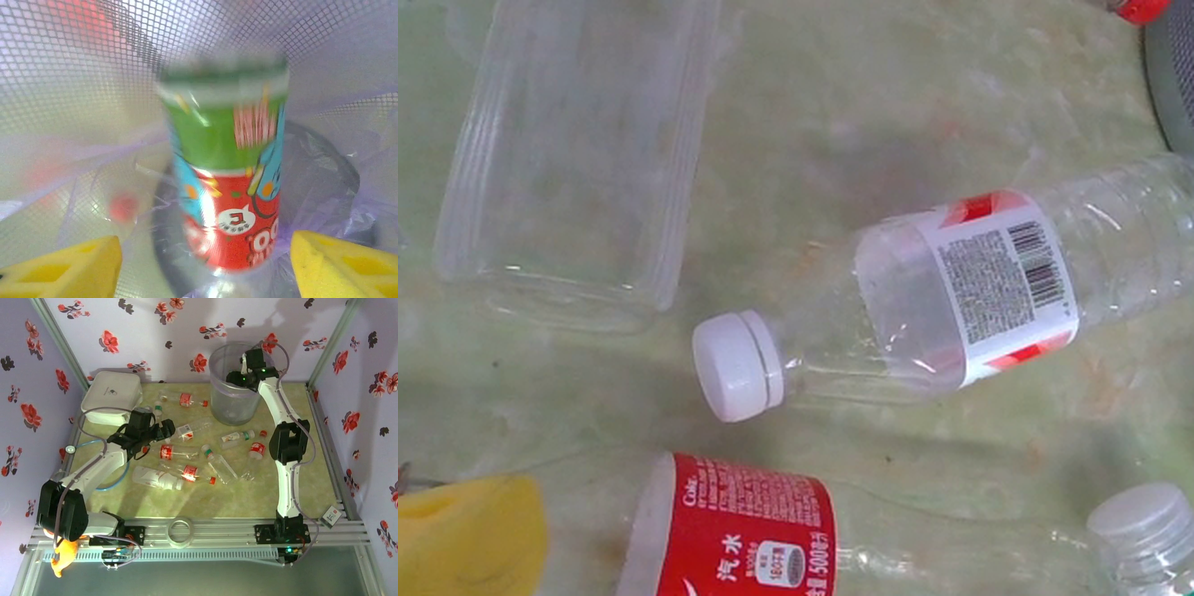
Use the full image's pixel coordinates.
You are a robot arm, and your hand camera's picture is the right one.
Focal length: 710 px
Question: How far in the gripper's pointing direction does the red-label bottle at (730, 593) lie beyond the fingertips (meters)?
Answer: 0.040 m

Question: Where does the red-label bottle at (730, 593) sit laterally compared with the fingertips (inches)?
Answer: 1.5 in left

